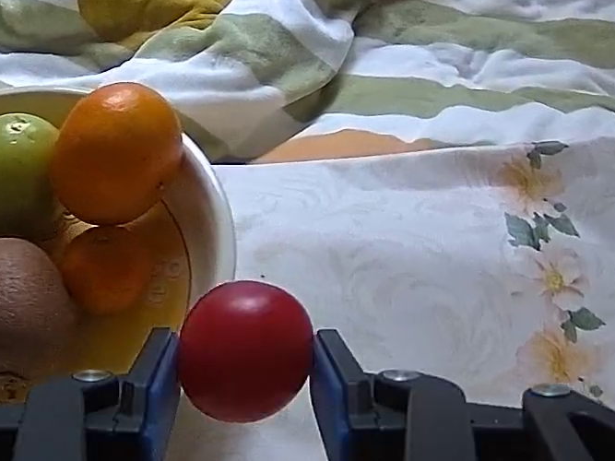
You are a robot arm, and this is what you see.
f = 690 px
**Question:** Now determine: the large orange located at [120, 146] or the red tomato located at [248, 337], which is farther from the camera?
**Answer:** large orange

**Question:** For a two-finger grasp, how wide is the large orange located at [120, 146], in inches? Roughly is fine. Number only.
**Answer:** 2

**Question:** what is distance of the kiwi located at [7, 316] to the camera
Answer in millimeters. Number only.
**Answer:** 226

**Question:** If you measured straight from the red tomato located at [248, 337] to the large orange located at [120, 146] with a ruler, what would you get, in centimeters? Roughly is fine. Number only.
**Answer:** 14

